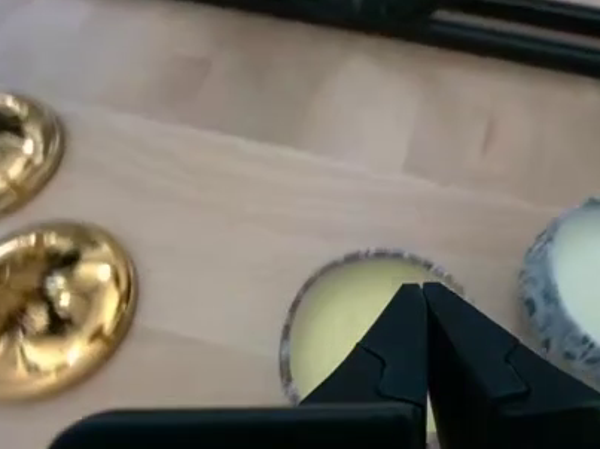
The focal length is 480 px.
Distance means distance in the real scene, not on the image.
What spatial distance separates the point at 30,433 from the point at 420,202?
163 millimetres

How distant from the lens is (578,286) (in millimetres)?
145

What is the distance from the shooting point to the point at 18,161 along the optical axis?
21.8 cm

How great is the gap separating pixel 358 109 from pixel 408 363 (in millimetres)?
370

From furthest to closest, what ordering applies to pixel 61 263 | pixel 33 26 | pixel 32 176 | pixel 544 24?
pixel 33 26 → pixel 544 24 → pixel 32 176 → pixel 61 263

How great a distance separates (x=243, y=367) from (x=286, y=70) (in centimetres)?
32.7

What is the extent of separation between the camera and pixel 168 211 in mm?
210

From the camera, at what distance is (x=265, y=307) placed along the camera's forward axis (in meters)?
0.188

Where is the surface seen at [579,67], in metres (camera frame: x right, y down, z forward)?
(0.257, -0.145, 0.407)

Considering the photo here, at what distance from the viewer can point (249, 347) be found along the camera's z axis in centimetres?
18.2

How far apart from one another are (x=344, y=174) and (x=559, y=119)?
285mm

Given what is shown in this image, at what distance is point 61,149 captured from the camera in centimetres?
22.8

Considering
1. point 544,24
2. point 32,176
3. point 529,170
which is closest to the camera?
point 32,176

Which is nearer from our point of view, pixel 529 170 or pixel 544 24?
pixel 529 170

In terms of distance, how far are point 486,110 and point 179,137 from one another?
287 millimetres

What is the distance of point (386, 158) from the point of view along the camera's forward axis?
0.389 meters

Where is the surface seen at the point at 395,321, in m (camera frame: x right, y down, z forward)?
(0.017, 0.017, 0.083)

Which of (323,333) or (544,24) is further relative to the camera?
(544,24)

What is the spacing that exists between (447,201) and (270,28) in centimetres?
33.9

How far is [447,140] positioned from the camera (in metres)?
0.392

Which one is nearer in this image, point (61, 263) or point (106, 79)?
point (61, 263)

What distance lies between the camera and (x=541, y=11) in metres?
0.426

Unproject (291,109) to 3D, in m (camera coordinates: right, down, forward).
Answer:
(-0.006, -0.100, 0.422)
